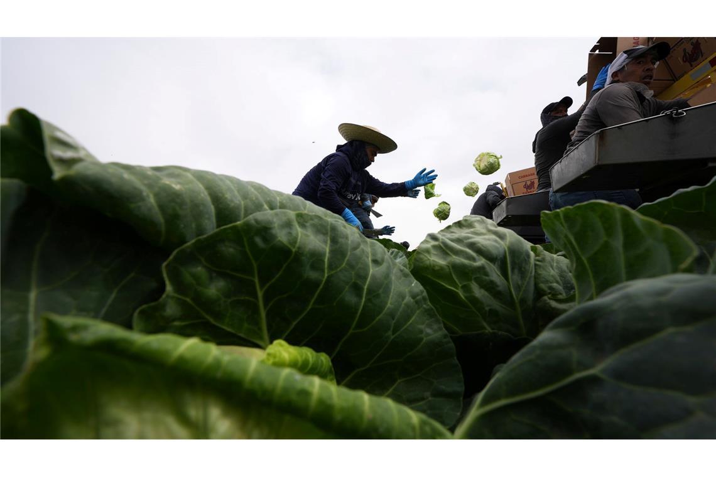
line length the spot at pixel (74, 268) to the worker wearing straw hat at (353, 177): 9 ft
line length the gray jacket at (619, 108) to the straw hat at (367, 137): 6 ft
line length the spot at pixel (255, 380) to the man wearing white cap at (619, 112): 7 ft
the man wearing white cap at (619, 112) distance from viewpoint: 7 ft
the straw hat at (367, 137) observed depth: 12 ft
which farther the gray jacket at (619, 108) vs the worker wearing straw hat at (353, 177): the worker wearing straw hat
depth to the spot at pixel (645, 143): 6 ft
